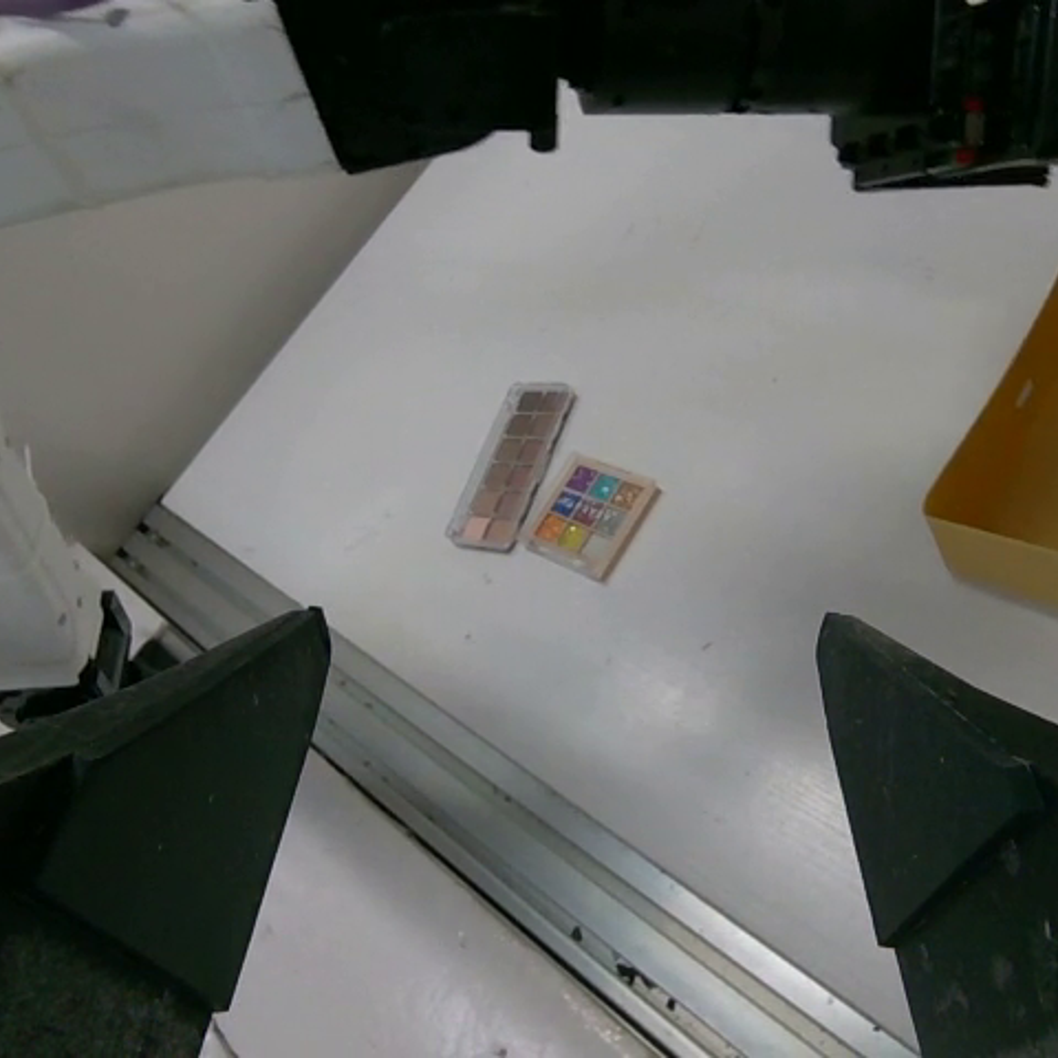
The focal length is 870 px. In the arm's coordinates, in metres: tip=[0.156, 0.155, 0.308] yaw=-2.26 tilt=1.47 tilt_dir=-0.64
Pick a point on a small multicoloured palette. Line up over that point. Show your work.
Small multicoloured palette: at (598, 501)
Going straight down, the gripper lands at: (896, 908)
Gap right in the image: about -0.141 m
Gap up in the image: about 0.252 m
Image right, in the arm's axes = (cos(yaw), sin(yaw)) = (cos(-2.26), sin(-2.26)) = (-0.636, -0.772)
Image up, in the arm's axes = (-sin(yaw), cos(yaw)) = (0.772, -0.636)
Move = gap right * image right + gap up * image up = -0.141 * (-0.636, -0.772) + 0.252 * (0.772, -0.636) = (0.284, -0.051) m
Target = tip + move = (0.156, 0.155) + (0.284, -0.051) = (0.440, 0.104) m
Length of the move = sqrt(0.284^2 + (-0.051)^2) = 0.289 m
Already lined up (within 0.02 m)? 0.289 >= 0.02, so no
